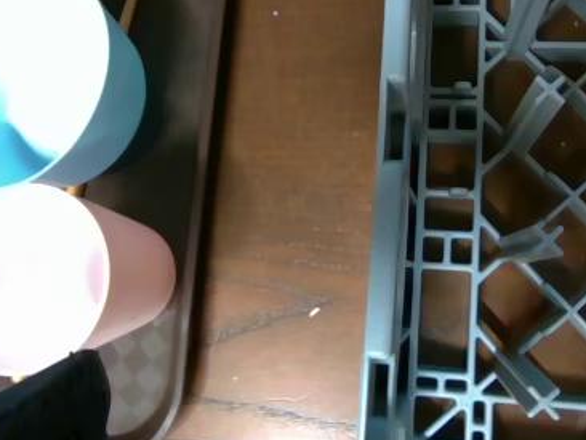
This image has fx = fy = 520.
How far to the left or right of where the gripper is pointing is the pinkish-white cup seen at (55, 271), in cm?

15.0 left

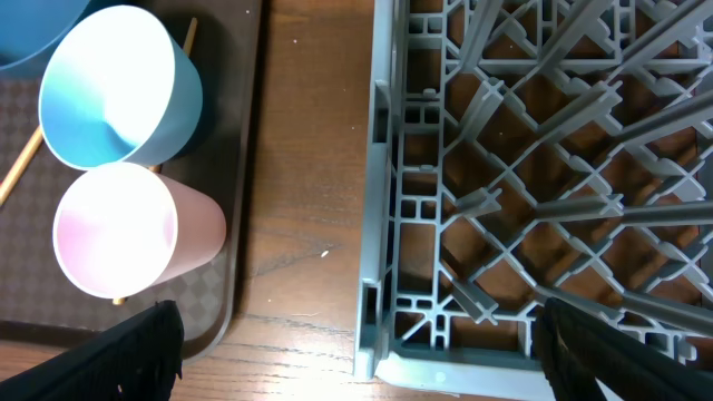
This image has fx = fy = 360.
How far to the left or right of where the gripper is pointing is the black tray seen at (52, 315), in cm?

24.7 left

